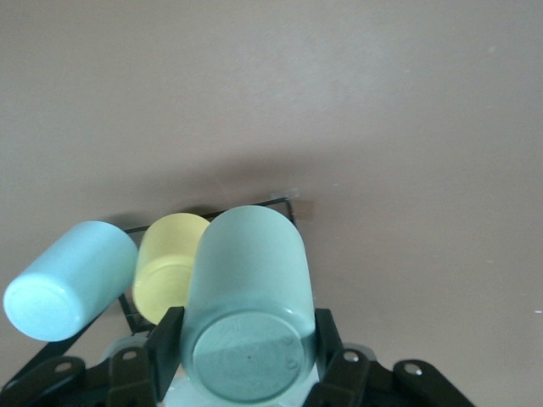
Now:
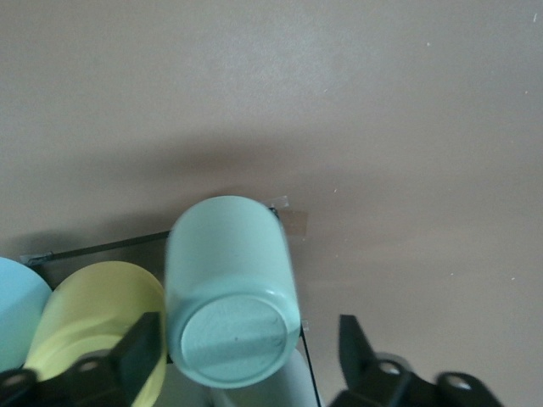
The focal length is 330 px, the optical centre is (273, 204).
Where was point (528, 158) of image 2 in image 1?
[495, 160]
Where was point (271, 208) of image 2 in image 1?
[284, 197]
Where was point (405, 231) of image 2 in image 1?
[394, 218]
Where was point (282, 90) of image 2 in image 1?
[293, 107]
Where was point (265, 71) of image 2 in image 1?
[280, 94]
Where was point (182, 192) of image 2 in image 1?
[218, 184]
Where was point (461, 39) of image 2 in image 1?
[433, 66]
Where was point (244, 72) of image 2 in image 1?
[265, 95]
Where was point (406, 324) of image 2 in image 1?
[397, 297]
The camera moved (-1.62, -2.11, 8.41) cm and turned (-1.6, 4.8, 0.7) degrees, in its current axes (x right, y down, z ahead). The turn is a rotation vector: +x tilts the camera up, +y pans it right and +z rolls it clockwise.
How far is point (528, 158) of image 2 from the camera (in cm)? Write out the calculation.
In image 1: (495, 160)
Lens distortion: small
Corrected for the turn = (495, 160) rotated by (1.6, -4.8, -0.7) degrees = (457, 151)
Shift in x = 457 - 528 = -71 px
Pixels from centre = 457 - 273 = 184 px
Depth = (focal length * move right - pixels from centre * move ahead) / shift = (330 * (-1.62) - 184 * 8.41) / (-71) = (-534.6 - 1547.44) / (-71) = -2082.04 / (-71) = 29.3 cm
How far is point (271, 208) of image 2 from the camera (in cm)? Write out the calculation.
In image 1: (284, 197)
Lens distortion: small
Corrected for the turn = (284, 197) rotated by (1.6, -4.8, -0.7) degrees = (256, 188)
Shift in y = 188 - 208 = -20 px
Pixels from centre = 188 - 204 = -16 px
Depth = (focal length * move down - pixels from centre * move ahead) / shift = (330 * (-2.11) - (-16) * 8.41) / (-20) = (-696.3 - (-134.56)) / (-20) = -561.74 / (-20) = 28.1 cm
